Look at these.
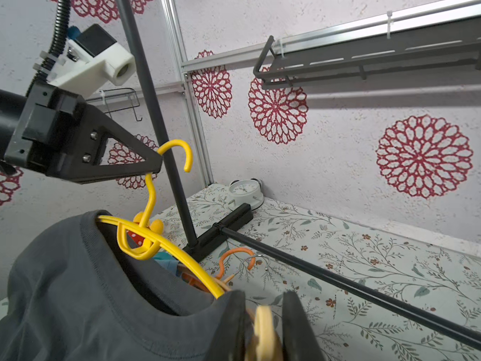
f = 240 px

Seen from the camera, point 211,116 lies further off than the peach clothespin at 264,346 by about 0.817 metres.
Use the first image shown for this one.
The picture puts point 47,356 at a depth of 0.252 metres.
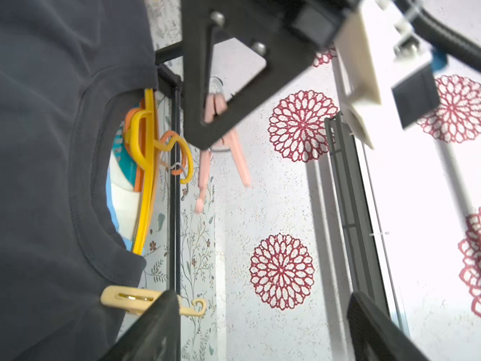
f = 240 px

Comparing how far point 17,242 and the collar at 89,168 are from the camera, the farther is the collar at 89,168.
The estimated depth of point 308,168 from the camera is 0.640 metres.
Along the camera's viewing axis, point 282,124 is 0.691 metres out.
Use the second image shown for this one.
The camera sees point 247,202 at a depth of 0.689 metres.
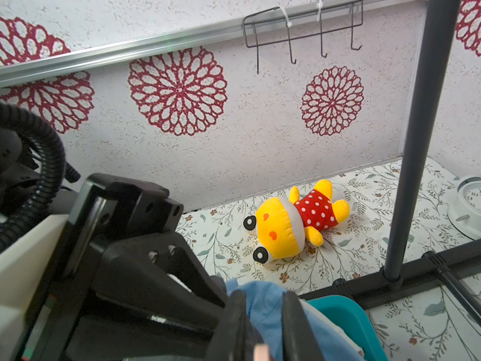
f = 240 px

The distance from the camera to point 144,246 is 0.138 metres.
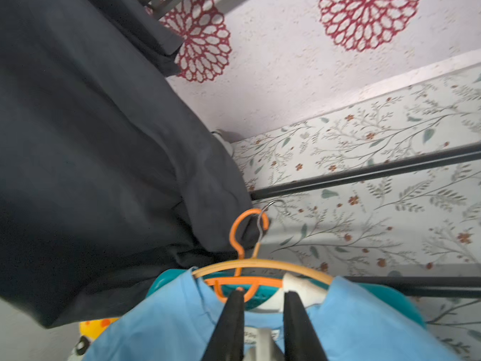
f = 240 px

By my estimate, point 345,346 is 0.185 metres from the camera.
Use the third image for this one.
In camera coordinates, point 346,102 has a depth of 0.585 metres.
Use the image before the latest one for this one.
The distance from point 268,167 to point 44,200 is 0.565 metres.
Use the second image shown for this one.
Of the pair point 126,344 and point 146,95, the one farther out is point 146,95.
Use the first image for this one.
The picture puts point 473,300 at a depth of 0.359 metres.
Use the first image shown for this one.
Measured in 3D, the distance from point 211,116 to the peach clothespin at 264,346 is 0.866 metres.
